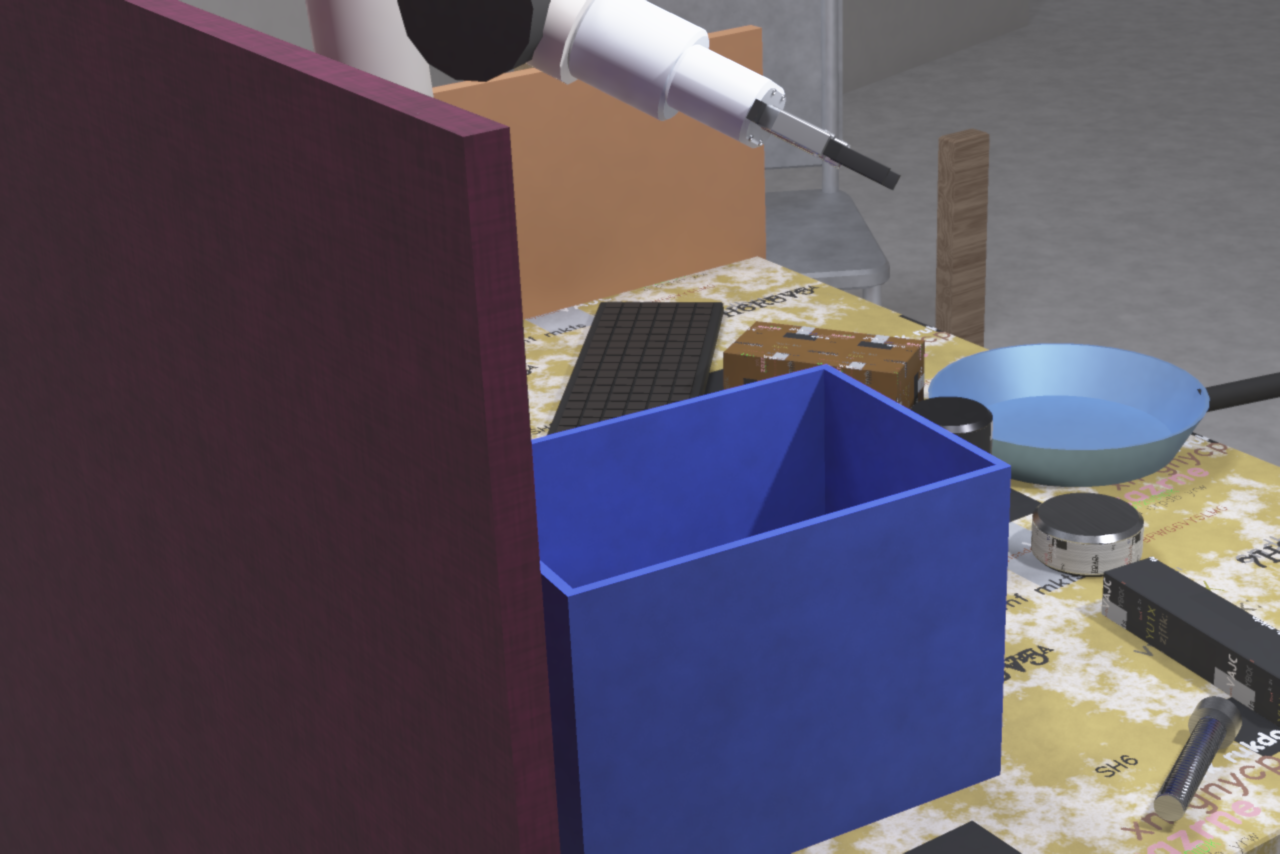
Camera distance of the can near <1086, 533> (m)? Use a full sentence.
Along the camera's viewing axis, the can near <1086, 533> is 1.54 meters out.

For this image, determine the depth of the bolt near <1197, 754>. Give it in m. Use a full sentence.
Looking through the camera, the bolt near <1197, 754> is about 1.28 meters away.

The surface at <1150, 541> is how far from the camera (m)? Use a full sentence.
The image puts the surface at <1150, 541> at a depth of 1.60 meters.

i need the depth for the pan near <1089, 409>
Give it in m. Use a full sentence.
By my estimate, the pan near <1089, 409> is 1.83 meters from the camera.

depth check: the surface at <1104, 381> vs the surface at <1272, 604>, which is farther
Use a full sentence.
Of the two, the surface at <1104, 381> and the surface at <1272, 604>, the farther is the surface at <1104, 381>.

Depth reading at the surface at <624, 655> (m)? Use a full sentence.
In this image, the depth of the surface at <624, 655> is roughly 1.13 meters.

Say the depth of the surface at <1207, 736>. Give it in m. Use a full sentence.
In this image, the depth of the surface at <1207, 736> is roughly 1.30 meters.

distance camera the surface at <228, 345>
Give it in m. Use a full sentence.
The surface at <228, 345> has a depth from the camera of 1.02 meters.

